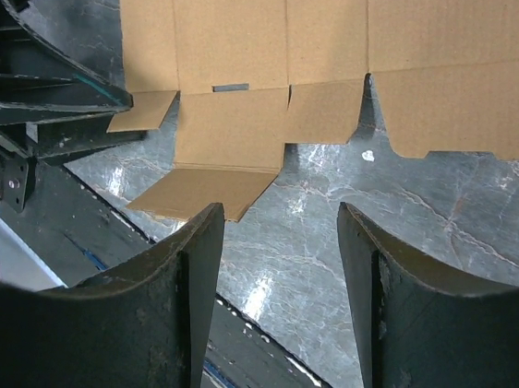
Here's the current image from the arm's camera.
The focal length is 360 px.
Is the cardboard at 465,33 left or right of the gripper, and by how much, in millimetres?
right 91
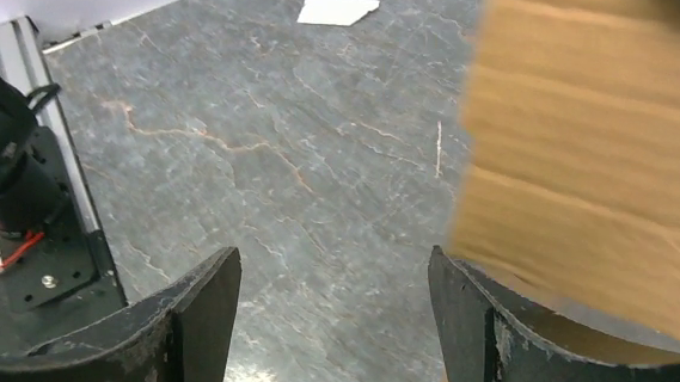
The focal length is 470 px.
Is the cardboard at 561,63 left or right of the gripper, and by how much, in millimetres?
right 39
